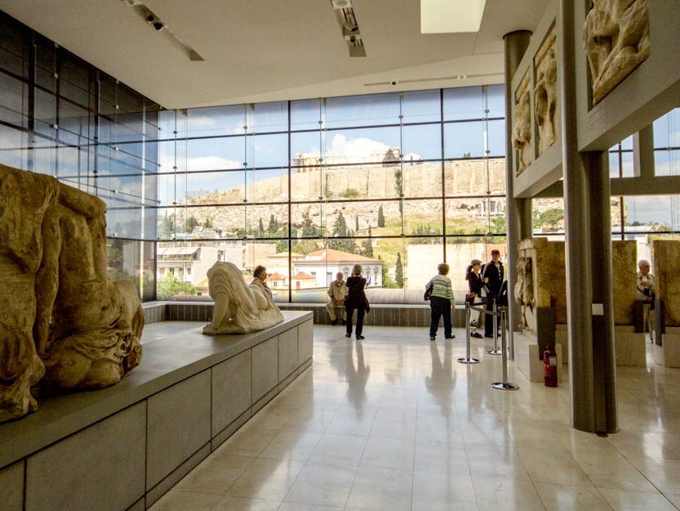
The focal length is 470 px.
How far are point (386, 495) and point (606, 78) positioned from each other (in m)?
4.03

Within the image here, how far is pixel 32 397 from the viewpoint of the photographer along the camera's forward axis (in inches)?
96.5

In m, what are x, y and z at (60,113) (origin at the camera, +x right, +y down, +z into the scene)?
(-6.51, -3.31, 10.45)

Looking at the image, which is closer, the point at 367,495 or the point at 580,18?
the point at 367,495

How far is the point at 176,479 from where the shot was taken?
3.50 metres

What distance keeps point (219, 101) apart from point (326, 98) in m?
3.43

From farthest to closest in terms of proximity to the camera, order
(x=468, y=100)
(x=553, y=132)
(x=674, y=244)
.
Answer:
(x=468, y=100) → (x=674, y=244) → (x=553, y=132)

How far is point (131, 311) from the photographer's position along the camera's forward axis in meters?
3.47

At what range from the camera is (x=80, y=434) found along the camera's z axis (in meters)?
2.48

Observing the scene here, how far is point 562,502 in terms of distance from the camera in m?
3.47

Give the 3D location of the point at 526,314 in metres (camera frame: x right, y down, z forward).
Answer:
(3.16, 1.01, 8.45)

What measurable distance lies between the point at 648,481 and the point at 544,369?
3321 millimetres

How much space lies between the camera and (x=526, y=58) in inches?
323

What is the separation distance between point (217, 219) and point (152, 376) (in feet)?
41.5

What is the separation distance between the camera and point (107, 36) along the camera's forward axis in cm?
1011

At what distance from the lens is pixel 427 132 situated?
14.8 meters

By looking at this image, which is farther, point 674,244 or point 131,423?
point 674,244

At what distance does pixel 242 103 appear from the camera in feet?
50.9

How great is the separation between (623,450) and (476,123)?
11610 millimetres

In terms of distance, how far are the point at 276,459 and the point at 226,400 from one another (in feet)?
2.51

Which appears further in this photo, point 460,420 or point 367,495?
point 460,420

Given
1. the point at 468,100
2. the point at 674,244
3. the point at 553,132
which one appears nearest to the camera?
the point at 553,132

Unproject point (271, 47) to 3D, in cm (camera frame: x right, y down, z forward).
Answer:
(-162, -485, 1096)
